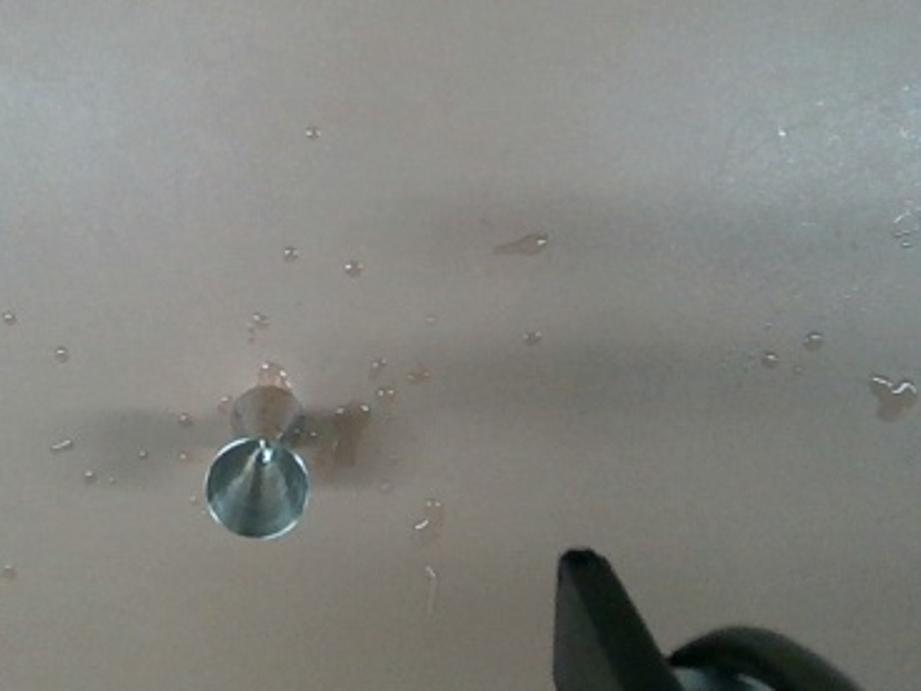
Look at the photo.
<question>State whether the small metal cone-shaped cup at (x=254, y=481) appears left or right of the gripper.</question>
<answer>Pretty sure it's left.</answer>
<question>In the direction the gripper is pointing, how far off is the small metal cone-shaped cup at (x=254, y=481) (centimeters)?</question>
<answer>28.6 centimeters ahead.</answer>
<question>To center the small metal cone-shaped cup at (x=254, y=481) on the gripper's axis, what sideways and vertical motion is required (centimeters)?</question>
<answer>The gripper should go 2.7 centimeters to the left and 7.9 centimeters down.</answer>
